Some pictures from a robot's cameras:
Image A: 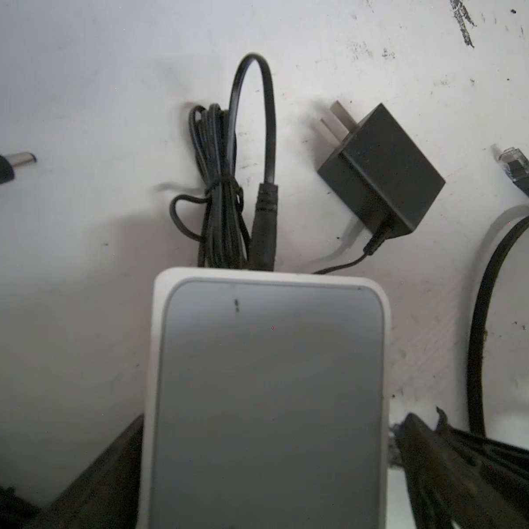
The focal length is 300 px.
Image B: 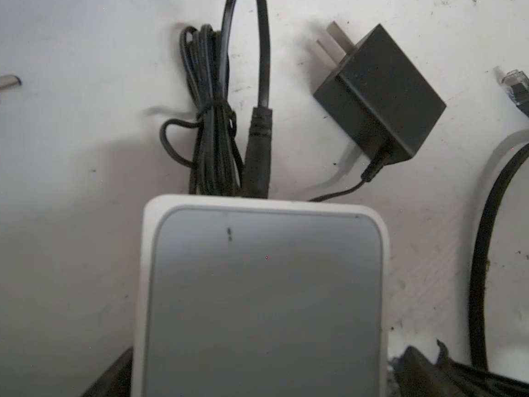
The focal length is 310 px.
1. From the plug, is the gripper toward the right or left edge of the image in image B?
left
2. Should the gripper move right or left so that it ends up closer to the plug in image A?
right
